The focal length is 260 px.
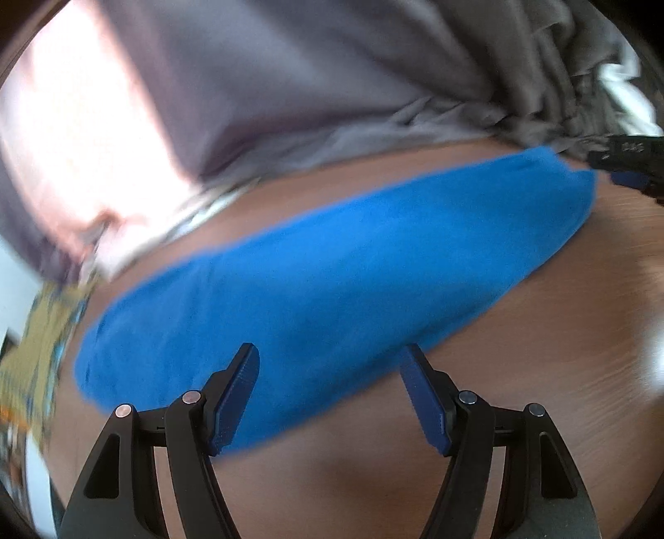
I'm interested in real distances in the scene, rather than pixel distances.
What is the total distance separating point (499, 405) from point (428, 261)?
0.351ft

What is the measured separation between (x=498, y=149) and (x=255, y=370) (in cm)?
35.6

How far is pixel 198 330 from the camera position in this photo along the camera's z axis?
0.599ft

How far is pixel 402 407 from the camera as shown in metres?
0.125

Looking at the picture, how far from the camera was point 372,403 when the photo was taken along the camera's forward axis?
133 mm

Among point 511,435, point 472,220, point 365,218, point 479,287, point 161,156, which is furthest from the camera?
point 161,156

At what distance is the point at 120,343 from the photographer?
7.69 inches

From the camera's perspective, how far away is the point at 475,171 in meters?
0.205

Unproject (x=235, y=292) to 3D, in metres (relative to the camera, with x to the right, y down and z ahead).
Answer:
(-0.078, 0.009, 0.204)

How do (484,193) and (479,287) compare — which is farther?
(484,193)

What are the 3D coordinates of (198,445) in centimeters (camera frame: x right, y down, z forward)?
(-3.5, 4.4, 5.2)

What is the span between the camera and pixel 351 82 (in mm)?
249

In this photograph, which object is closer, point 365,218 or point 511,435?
point 511,435

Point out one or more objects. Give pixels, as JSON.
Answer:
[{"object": "pale pink garment", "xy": [83, 145]}, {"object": "yellow plaid cloth", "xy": [37, 353]}, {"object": "brown wooden table", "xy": [560, 340]}]

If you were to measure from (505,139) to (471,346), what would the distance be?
30.9 cm

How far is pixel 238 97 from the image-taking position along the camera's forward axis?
22.8 centimetres

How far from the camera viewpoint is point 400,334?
14.7 cm

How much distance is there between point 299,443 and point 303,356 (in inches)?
2.16
